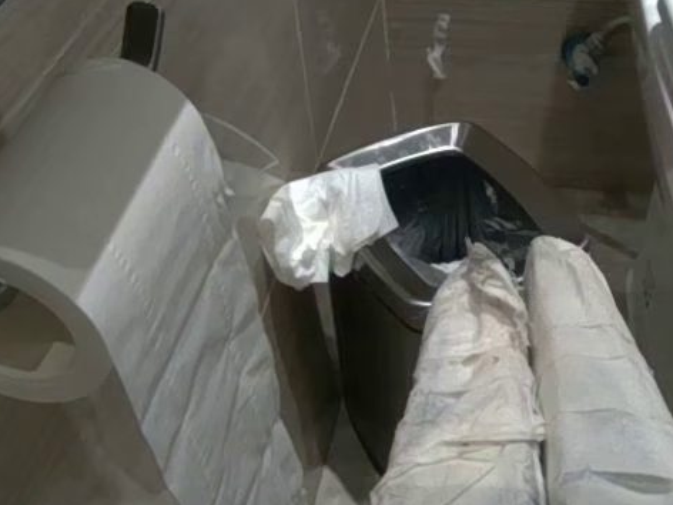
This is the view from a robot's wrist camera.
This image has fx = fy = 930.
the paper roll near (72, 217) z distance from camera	281 mm
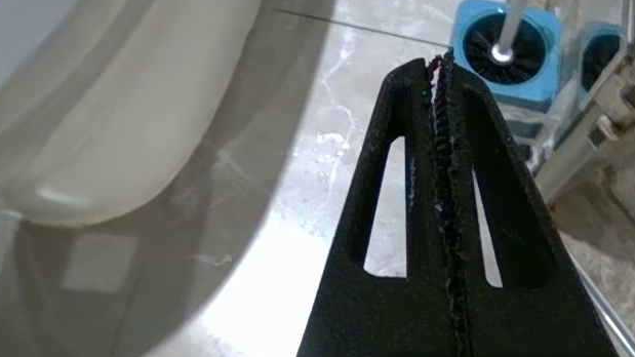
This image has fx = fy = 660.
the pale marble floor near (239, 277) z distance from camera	686 mm
